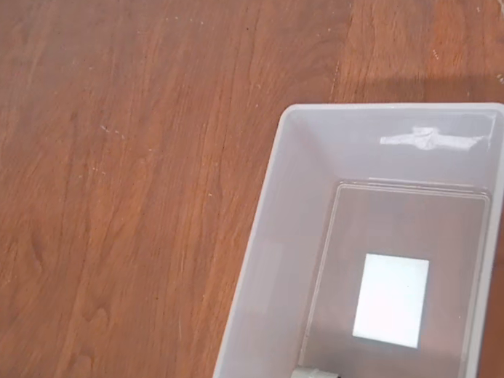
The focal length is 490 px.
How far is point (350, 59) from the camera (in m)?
0.341
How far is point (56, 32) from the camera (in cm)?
52.4
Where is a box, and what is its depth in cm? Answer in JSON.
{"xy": [280, 270], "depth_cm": 26.3}
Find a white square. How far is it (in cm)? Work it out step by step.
Position in the image: (390, 301)
Edges: (384, 341), (397, 257)
Apparent span = √((397 - 384)² + (341 - 257)²) = 85 px
Real span ≈ 4.5 cm
Distance from the camera = focal length × real span / apparent span = 490 × 4.5 / 85 = 25.9 cm
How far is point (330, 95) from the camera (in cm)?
33.6
